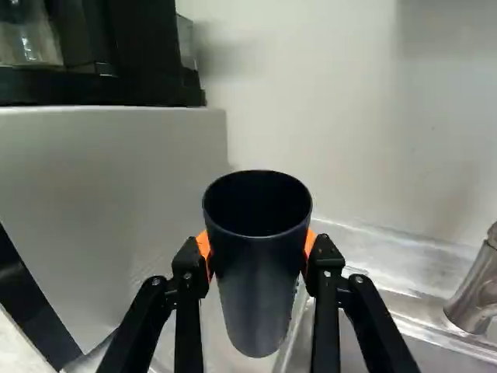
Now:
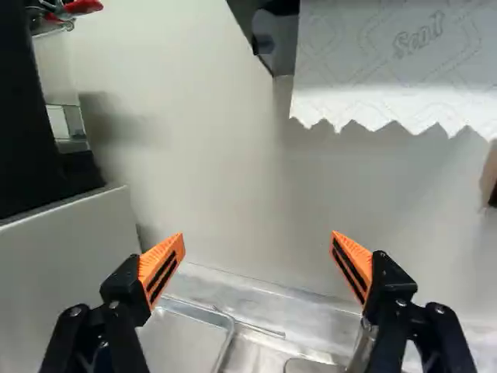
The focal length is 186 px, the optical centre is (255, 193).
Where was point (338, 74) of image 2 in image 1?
out of view
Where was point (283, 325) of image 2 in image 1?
[368, 263]
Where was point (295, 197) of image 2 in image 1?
[407, 118]
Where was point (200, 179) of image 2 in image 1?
[294, 107]
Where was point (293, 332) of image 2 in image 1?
[379, 271]
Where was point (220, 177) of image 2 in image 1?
[318, 102]
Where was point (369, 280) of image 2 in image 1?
on the gripper
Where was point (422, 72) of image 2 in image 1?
out of view
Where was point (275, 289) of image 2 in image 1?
[362, 226]
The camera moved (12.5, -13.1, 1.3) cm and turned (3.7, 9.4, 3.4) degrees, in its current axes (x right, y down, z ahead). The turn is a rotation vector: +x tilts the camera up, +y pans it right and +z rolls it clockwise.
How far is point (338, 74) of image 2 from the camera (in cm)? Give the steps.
Match in image 1: out of view, so can't triangulate
Depth by eye ≈ 12.5 cm
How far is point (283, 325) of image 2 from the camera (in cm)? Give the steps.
Match in image 1: (368, 263)
Lens distortion: small
Corrected for the turn = (368, 263) rotated by (-3.7, -9.4, -3.4) degrees = (336, 265)
Shift in y = 265 − 325 = -60 px
Pixels from centre = 265 − 193 = 72 px
Depth = (focal length × move down − pixels from centre × move ahead) / shift = (186 × (-13.1) − 72 × 1.3) / (-60) = (-2436.6 − 93.6) / (-60) = -2530.2 / (-60) = 42.2 cm
